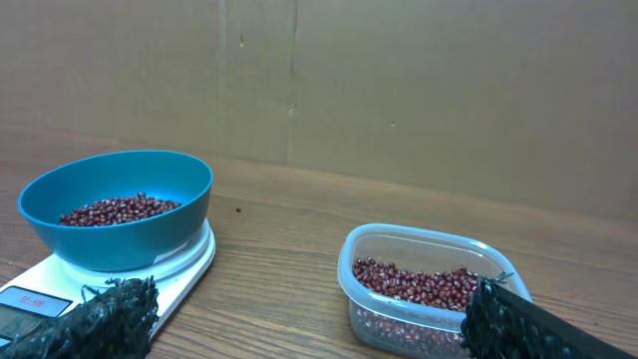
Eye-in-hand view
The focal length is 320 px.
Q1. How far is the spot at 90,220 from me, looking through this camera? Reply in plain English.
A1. The spot at 90,220 is at a depth of 329 millimetres.

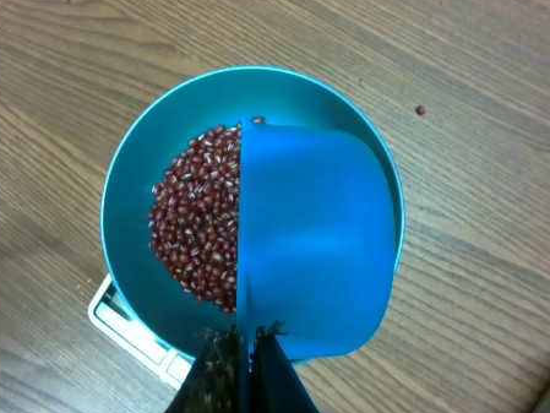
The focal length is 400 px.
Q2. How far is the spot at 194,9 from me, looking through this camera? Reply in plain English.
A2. The spot at 194,9 is at a depth of 330 millimetres.

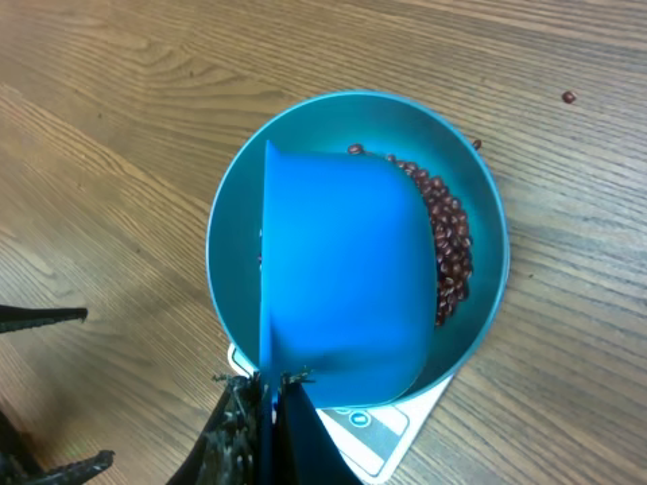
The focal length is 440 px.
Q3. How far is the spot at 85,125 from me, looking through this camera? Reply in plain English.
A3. The spot at 85,125 is at a depth of 473 millimetres.

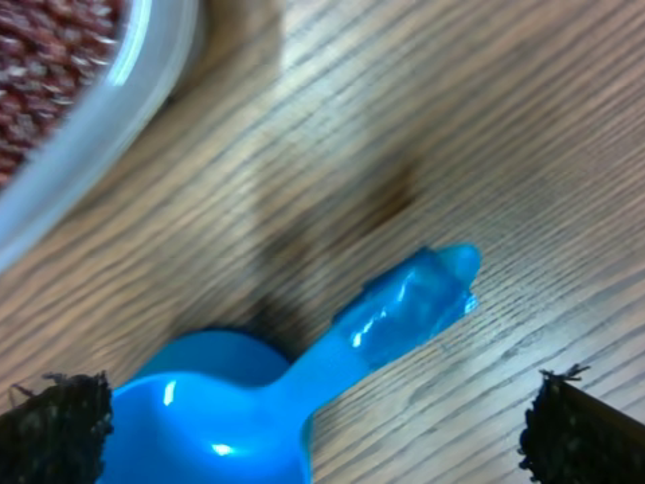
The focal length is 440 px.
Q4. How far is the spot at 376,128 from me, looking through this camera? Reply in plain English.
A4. The spot at 376,128 is at a depth of 166 millimetres.

